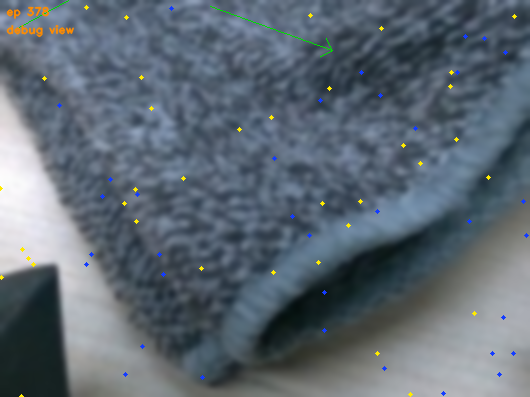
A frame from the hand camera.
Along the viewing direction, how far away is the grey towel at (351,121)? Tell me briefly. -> Looks like 100 millimeters.
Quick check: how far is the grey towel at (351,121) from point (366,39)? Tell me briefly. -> The distance is about 13 millimeters.
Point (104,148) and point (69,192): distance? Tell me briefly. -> Around 13 millimeters.
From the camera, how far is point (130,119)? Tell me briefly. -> It's 97 millimeters away.
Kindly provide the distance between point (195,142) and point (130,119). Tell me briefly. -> I'd say 11 millimeters.
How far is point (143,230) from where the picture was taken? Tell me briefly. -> About 87 millimeters.
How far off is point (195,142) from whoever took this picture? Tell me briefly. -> Maybe 93 millimeters.
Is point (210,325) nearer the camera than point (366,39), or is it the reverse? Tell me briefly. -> Point (210,325) is closest.
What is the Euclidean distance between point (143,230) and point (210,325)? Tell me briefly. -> Looks like 17 millimeters.
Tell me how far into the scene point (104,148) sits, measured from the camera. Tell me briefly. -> About 93 millimeters from the camera.
